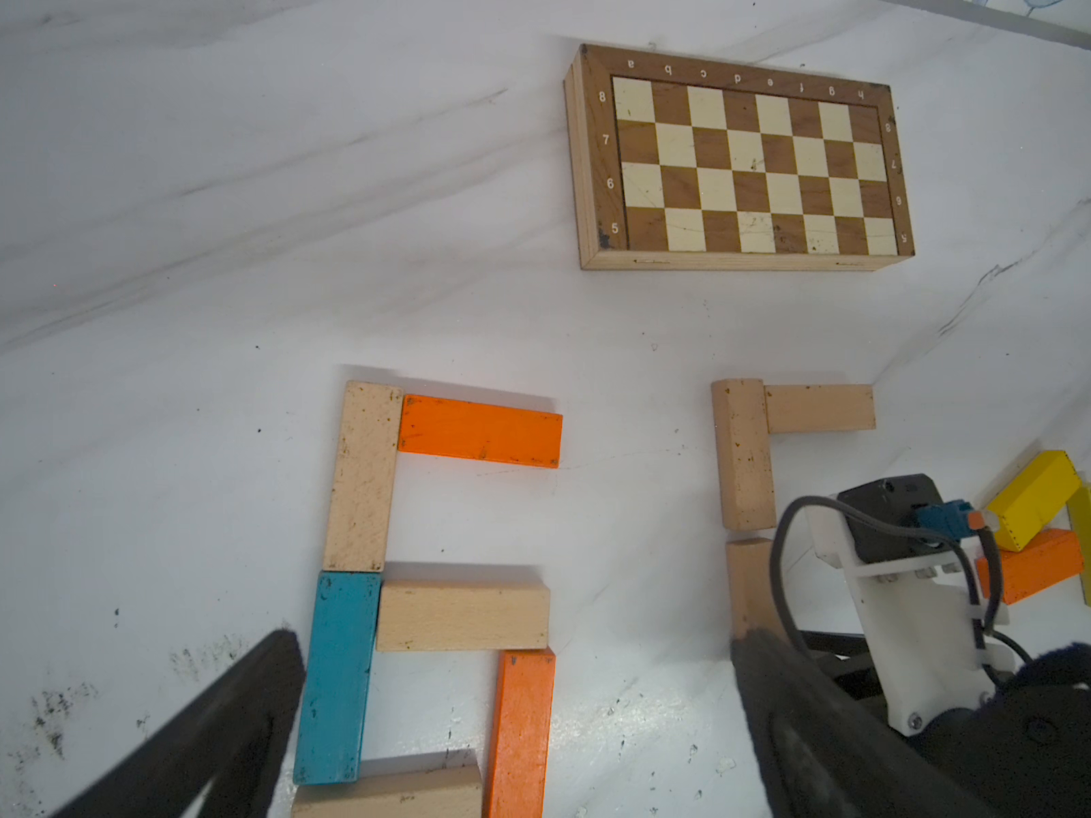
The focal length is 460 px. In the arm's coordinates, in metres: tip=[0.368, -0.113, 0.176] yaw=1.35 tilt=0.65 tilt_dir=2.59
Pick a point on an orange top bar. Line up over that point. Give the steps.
Orange top bar: at (479, 431)
Spot straight below the gripper: (451, 539)
Error right in the picture ~ 0.013 m
Error up in the picture ~ 0.055 m
Picture right, in the arm's axes = (cos(yaw), sin(yaw)) = (cos(1.35), sin(1.35)) = (0.219, 0.976)
Picture up, in the arm's axes = (-sin(yaw), cos(yaw)) = (-0.976, 0.219)
Move = error right * picture right + error up * picture up = 0.013 * (0.219, 0.976) + 0.055 * (-0.976, 0.219) = (-0.051, 0.025) m
Target = tip + move = (0.368, -0.113) + (-0.051, 0.025) = (0.317, -0.088) m
Distance to move = sqrt((-0.051)**2 + 0.025**2) = 0.057 m
Lined up to begin with (within 0.02 m)? 0.057 >= 0.02, so no
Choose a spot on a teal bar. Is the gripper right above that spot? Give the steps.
Teal bar: at (339, 673)
Spot straight below the gripper: (451, 539)
Error right in the picture ~ -0.053 m
Error up in the picture ~ -0.055 m
Picture right, in the arm's axes = (cos(yaw), sin(yaw)) = (cos(1.35), sin(1.35)) = (0.219, 0.976)
Picture up, in the arm's axes = (-sin(yaw), cos(yaw)) = (-0.976, 0.219)
Move = error right * picture right + error up * picture up = -0.053 * (0.219, 0.976) + (-0.055) * (-0.976, 0.219) = (0.042, -0.064) m
Target = tip + move = (0.368, -0.113) + (0.042, -0.064) = (0.410, -0.177) m
Distance to move = sqrt(0.042**2 + (-0.064)**2) = 0.077 m
Lined up (within 0.02 m)? 0.077 >= 0.02, so no
